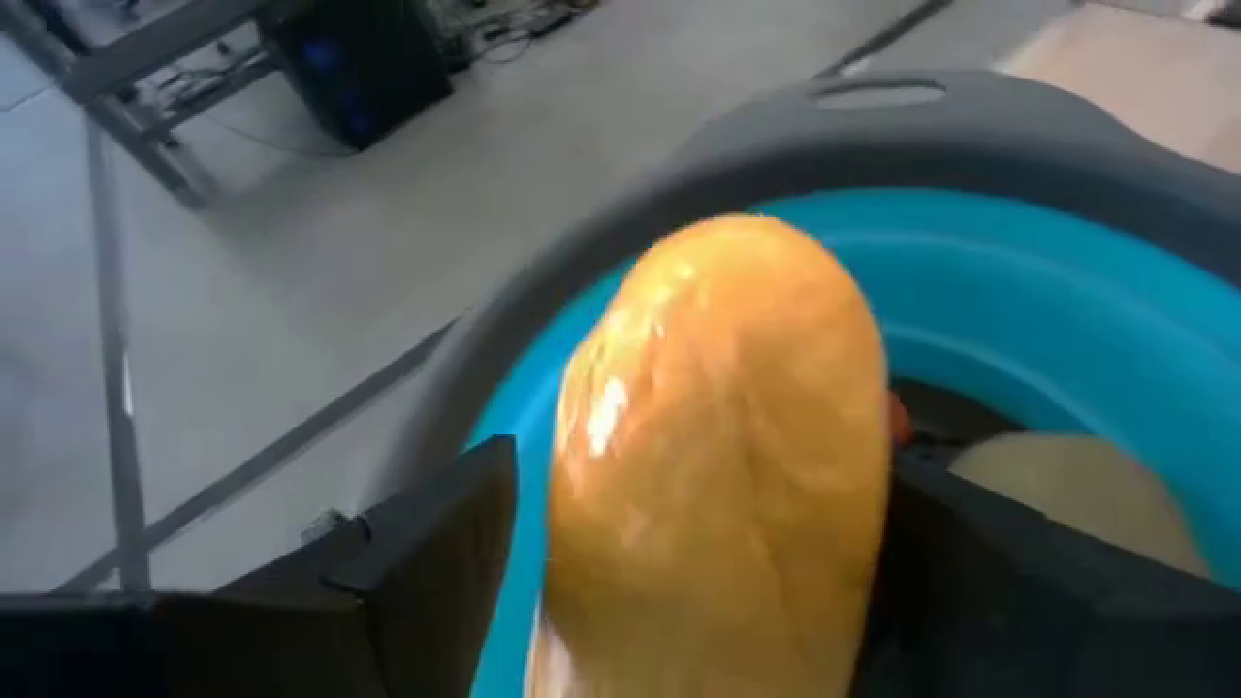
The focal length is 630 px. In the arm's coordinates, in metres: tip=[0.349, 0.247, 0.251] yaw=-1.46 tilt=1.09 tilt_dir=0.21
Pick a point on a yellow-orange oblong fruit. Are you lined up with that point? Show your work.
Yellow-orange oblong fruit: at (726, 437)
Spot straight below the gripper: (684, 464)
Error right in the image ~ 0.008 m
Error up in the image ~ -0.013 m, ignoring height (the point only appears above the landing spot because of the viewpoint)
Image right, in the arm's axes = (cos(yaw), sin(yaw)) = (cos(-1.46), sin(-1.46)) = (0.111, -0.994)
Image up, in the arm's axes = (-sin(yaw), cos(yaw)) = (0.994, 0.111)
Move = error right * image right + error up * image up = 0.008 * (0.111, -0.994) + (-0.013) * (0.994, 0.111) = (-0.012, -0.009) m
Target = tip + move = (0.349, 0.247) + (-0.012, -0.009) = (0.337, 0.238) m
Distance to move = sqrt((-0.012)**2 + (-0.009)**2) = 0.015 m
Lined up (within 0.02 m)? 0.015 < 0.02, so yes
